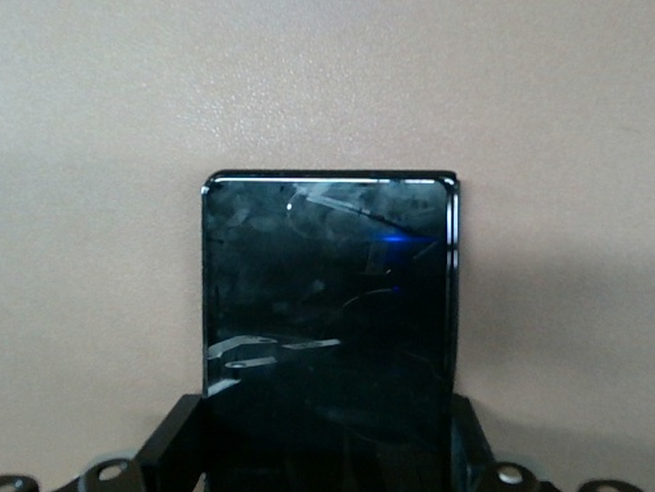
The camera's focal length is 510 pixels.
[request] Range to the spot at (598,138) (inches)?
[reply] Roughly 5.4 inches
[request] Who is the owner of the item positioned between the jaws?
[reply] The photo cannot show that.
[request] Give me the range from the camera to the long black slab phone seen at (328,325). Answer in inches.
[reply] Roughly 5.6 inches
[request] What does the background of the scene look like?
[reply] The background is a plain beige or pinkish-tan surface with a shadow on the right side.
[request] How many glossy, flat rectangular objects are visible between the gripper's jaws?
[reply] One
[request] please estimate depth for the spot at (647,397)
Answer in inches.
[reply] Roughly 5.6 inches
